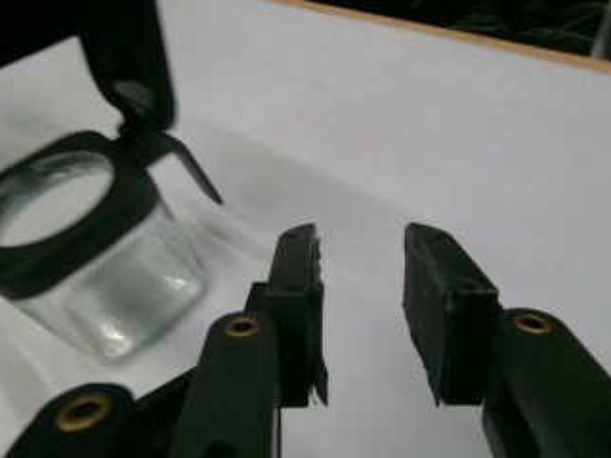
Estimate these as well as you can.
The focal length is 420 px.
Please report the distance between the lens and pixel <344, 35>. In mm, please. A rough figure will do.
=> About 411 millimetres.
Please report the distance between the lens and pixel <14, 407>. In mm, please. A rough figure will do.
=> About 208 millimetres.
Please report the distance between the lens and pixel <222, 123>. In mm, please. A rough figure will do.
=> About 341 millimetres.
Please report the distance between the lens and pixel <247, 353>. In mm, please. A rough figure will do.
=> About 65 millimetres.
Please report the distance between the lens and pixel <140, 117>. In mm, please. A rough figure will do.
=> About 189 millimetres.
Please report the distance between the lens and pixel <333, 283>. In mm, please. A rough figure will do.
=> About 223 millimetres.
How far does the camera sit from pixel <230, 119>? In mm, please. A rough figure will do.
=> About 343 millimetres.
